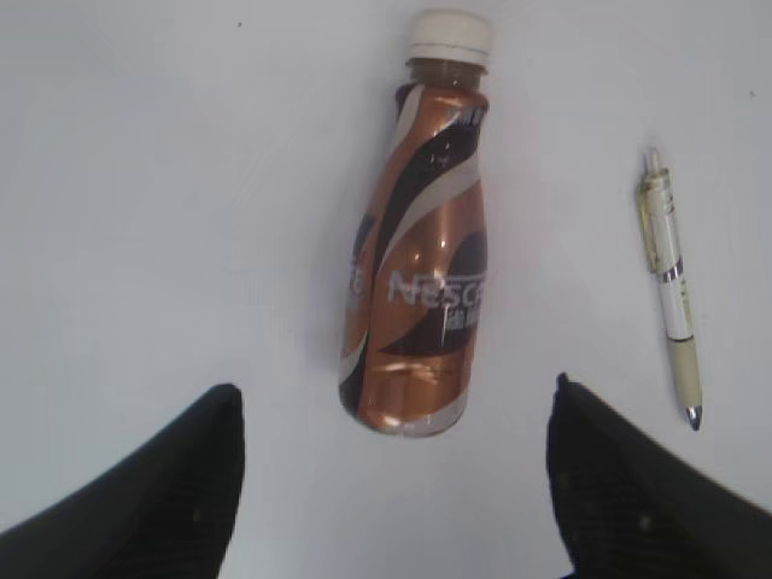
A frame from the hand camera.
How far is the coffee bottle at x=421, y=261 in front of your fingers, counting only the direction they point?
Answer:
10.9 cm
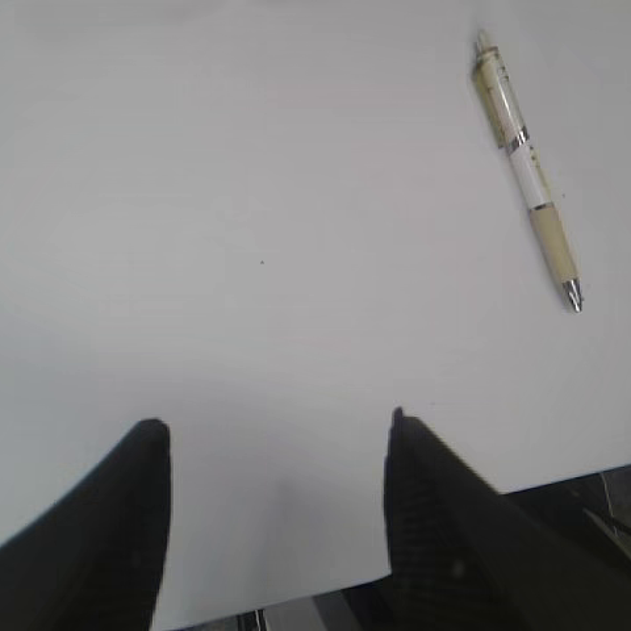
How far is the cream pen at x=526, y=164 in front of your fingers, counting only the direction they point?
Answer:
22.3 cm
